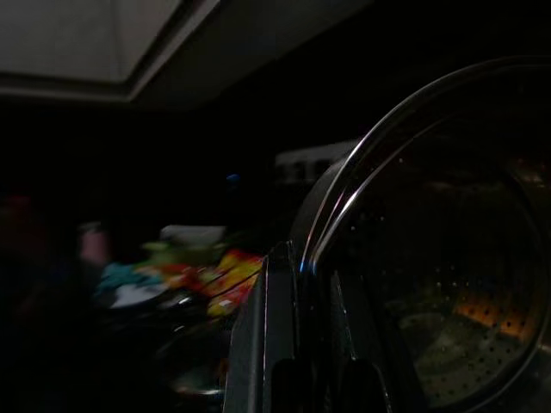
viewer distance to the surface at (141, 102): 36.5 inches.
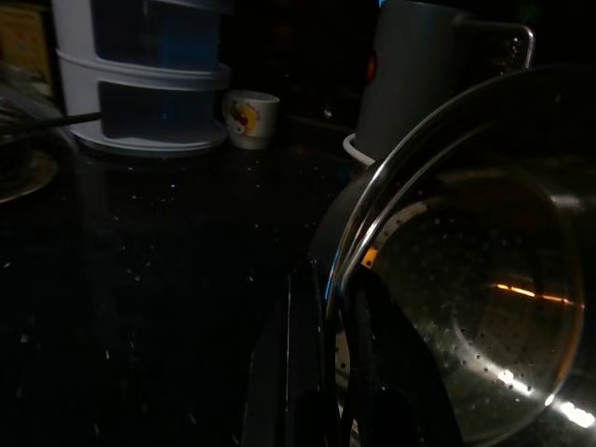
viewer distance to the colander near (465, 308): 6.3 inches.
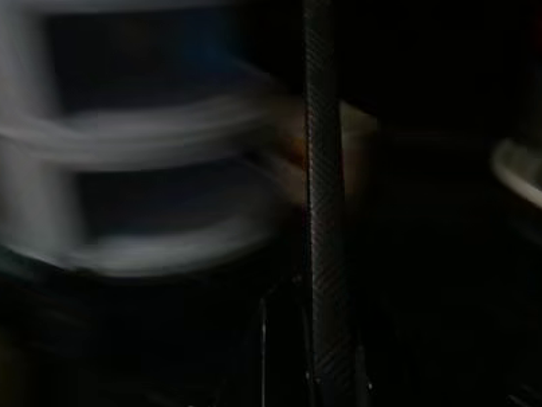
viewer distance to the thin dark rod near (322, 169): 3.5 inches.
